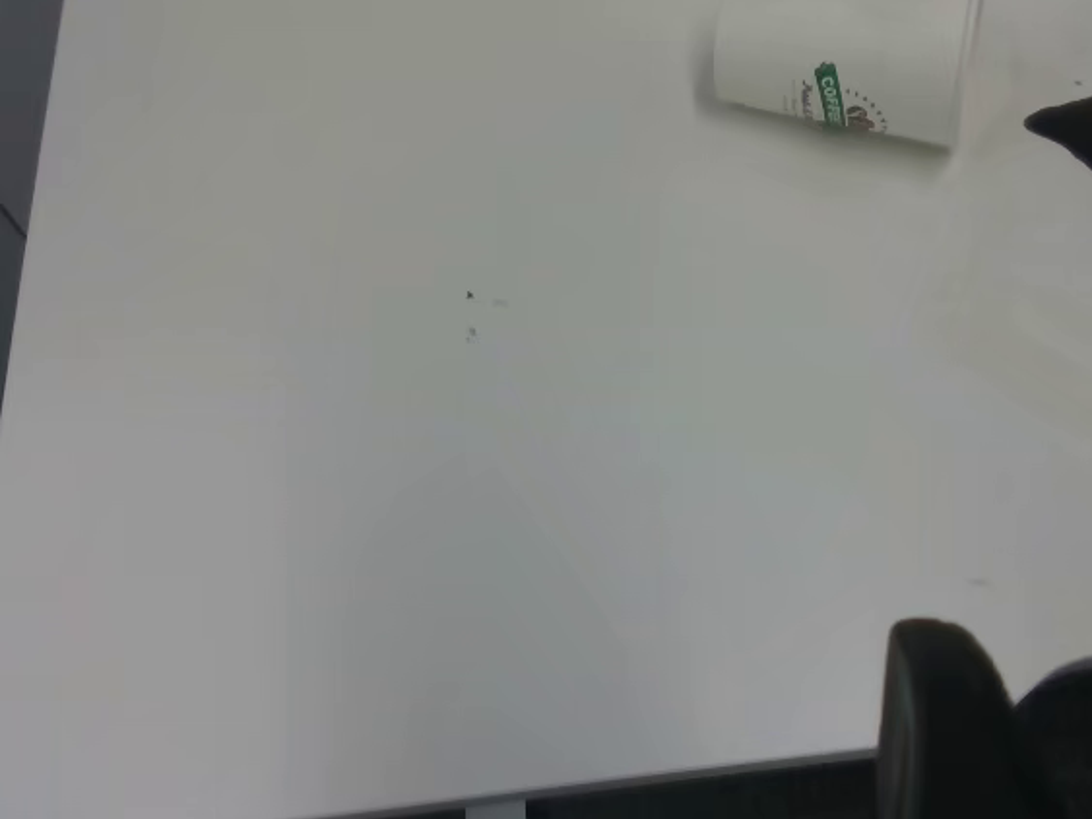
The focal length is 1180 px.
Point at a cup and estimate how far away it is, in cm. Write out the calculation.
Pixel: (860, 47)
Edge pixels: (718, 15), (970, 52)
Span in the image = sqrt((970 - 718)^2 + (52 - 15)^2) = 255 px
Physical span: about 12.7 cm
Depth = focal length * physical span / span in the image = 1180 * 12.7 / 255 = 58.8 cm
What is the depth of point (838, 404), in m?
0.54
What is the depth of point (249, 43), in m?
0.66
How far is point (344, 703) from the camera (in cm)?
48.6
